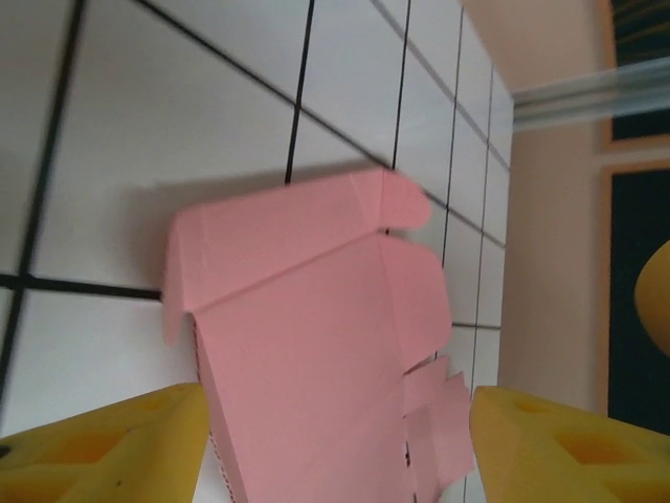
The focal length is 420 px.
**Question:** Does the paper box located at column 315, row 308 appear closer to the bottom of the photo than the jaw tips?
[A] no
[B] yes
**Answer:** A

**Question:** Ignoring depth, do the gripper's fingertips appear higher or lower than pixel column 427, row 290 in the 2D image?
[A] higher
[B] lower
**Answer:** B

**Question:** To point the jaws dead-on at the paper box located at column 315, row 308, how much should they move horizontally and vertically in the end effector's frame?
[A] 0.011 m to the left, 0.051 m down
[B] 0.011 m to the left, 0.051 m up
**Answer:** A

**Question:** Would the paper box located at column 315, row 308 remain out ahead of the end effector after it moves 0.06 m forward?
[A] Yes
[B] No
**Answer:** A

